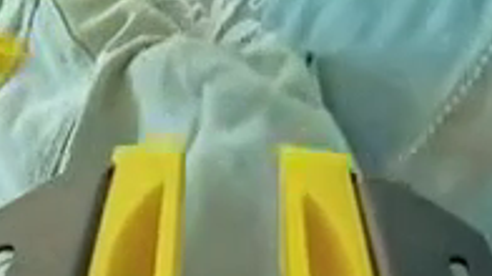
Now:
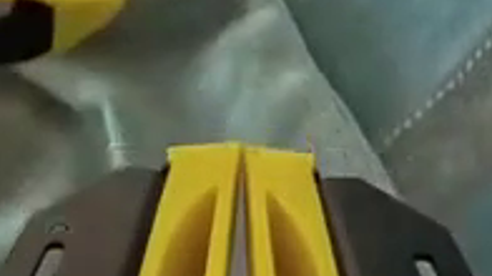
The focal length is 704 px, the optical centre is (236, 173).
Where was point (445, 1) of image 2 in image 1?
[443, 36]
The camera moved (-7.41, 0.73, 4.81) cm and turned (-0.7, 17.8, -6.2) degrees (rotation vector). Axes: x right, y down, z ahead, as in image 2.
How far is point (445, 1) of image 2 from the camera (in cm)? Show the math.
In image 1: (443, 36)
Lens distortion: too large to triangulate
Depth ≈ 24.4 cm
